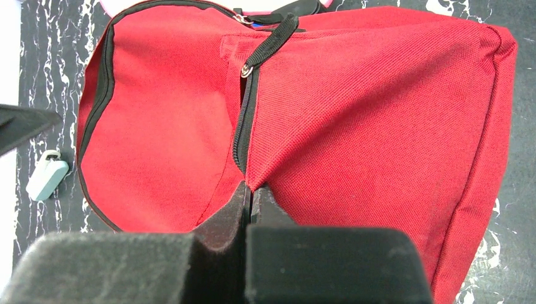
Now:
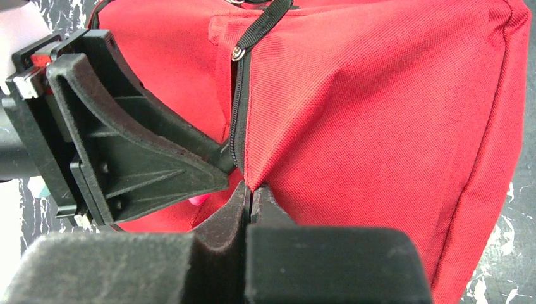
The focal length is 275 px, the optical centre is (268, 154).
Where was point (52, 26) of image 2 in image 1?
[60, 33]
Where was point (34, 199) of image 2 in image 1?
[31, 202]
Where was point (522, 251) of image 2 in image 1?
[507, 264]
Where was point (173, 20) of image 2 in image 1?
[187, 37]
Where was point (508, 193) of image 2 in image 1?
[494, 209]
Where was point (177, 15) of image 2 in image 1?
[191, 33]
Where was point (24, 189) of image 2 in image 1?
[22, 191]
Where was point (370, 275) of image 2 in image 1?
on the gripper
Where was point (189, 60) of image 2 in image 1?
[200, 74]
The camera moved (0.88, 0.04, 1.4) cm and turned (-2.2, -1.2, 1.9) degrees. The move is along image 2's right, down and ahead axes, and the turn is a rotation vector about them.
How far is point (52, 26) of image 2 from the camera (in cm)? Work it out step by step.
Same point in image 1: (60, 33)
Lens distortion: small
With the camera's turn undone = (60, 33) rotated by (2.2, 1.2, -1.9) degrees = (61, 29)
Parallax in x = 61 - 52 = 9 px, too small to triangulate
Depth ≈ 58.3 cm
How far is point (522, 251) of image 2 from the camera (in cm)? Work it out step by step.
Same point in image 1: (507, 264)
Lens distortion: small
With the camera's turn undone = (507, 264) rotated by (2.2, 1.2, -1.9) degrees = (517, 246)
Parallax in x = 517 - 522 = -5 px, too small to triangulate
Depth ≈ 25.2 cm
